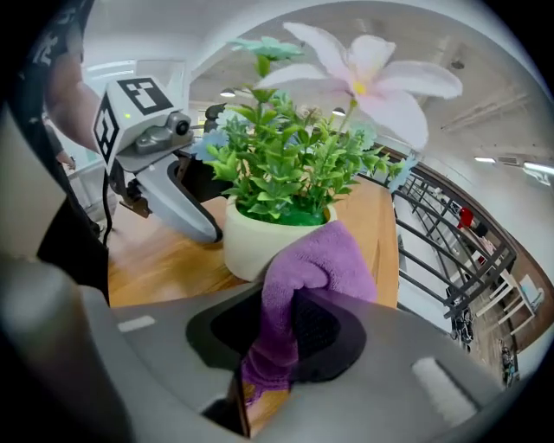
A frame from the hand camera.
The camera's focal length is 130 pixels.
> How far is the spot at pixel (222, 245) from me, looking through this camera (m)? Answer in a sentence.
From the viewpoint of this photo, the spot at pixel (222, 245) is 0.167 m away.
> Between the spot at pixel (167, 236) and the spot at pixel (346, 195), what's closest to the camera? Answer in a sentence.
Looking at the spot at pixel (167, 236) and the spot at pixel (346, 195), what sits nearer the lens is the spot at pixel (167, 236).
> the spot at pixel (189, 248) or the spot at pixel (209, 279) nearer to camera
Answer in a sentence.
Of the spot at pixel (189, 248) and the spot at pixel (209, 279), nearest the camera position is the spot at pixel (209, 279).
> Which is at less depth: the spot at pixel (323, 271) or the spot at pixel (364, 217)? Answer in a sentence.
Between the spot at pixel (323, 271) and the spot at pixel (364, 217), the one that comes first in depth is the spot at pixel (323, 271).
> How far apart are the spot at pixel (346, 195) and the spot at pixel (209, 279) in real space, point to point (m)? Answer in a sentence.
Measured in 3D, the distance from the spot at pixel (346, 195) to the spot at pixel (209, 279) is 0.413 m.
